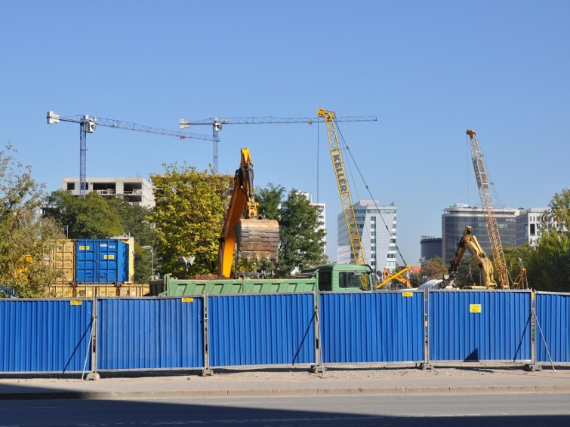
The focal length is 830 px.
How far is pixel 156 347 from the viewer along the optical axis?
857 inches

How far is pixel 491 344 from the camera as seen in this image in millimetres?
22716

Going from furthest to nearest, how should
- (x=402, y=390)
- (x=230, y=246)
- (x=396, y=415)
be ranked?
(x=230, y=246), (x=402, y=390), (x=396, y=415)

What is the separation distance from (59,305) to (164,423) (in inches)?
329

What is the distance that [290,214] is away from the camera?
72378mm

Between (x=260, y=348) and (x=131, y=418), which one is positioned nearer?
(x=131, y=418)

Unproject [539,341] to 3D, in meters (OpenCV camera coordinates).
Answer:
(6.96, 3.50, 22.80)

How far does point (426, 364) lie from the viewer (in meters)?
22.5

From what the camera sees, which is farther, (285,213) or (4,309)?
(285,213)

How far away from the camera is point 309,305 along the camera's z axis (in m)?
22.3

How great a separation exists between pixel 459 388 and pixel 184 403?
6.32 metres

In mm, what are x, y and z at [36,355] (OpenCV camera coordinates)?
(-6425, 3681, 21484)

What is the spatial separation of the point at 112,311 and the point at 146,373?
2.15m

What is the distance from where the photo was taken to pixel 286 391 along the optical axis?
19.0 metres

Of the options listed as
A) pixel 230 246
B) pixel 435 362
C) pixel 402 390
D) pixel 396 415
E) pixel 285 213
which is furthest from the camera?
pixel 285 213

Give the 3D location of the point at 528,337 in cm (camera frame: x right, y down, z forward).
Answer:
(666, 339, 2277)

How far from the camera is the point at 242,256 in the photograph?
27.1 meters

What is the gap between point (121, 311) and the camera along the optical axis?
859 inches

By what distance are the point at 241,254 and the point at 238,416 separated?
12.3 metres

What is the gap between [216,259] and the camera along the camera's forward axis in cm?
5501

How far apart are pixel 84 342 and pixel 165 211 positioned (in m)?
35.4

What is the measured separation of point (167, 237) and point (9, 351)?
34342 millimetres

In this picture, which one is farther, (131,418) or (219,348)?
(219,348)
